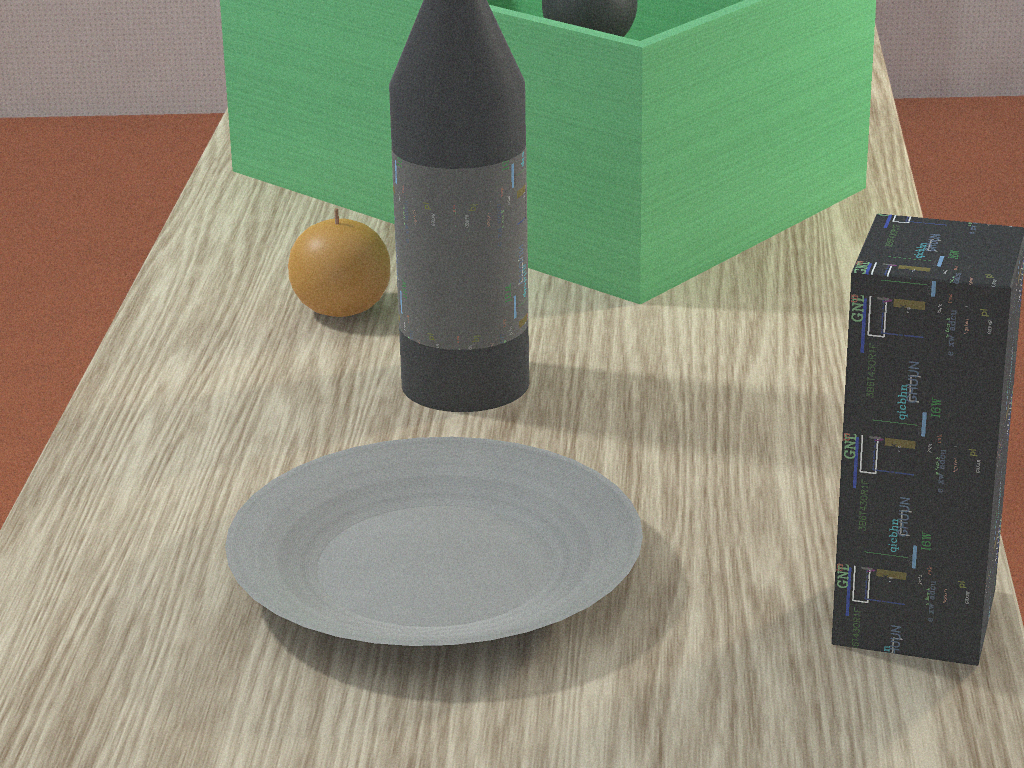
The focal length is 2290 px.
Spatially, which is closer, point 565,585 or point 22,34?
point 565,585

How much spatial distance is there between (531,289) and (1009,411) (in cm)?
46.4

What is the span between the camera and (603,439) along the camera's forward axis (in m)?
1.292

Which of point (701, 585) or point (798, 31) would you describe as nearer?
point (701, 585)

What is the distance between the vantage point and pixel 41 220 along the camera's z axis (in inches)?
154.31

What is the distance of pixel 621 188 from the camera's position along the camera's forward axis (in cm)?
143.3

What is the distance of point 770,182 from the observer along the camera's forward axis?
1534 mm

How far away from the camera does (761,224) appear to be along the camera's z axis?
1.540 metres

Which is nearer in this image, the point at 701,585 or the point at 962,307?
the point at 962,307

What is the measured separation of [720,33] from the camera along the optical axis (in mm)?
1440

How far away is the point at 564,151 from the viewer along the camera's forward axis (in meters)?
1.454

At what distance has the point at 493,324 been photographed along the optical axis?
1.305 m

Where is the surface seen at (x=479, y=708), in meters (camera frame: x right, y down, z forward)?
(-0.015, 0.149, 1.054)

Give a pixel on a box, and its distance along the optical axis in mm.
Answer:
[926,435], 1034 mm

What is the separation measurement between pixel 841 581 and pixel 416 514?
0.802ft

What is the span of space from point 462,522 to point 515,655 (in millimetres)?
125

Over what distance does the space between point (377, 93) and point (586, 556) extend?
50.4cm

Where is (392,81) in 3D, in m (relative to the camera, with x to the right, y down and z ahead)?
(-0.066, -0.168, 1.270)
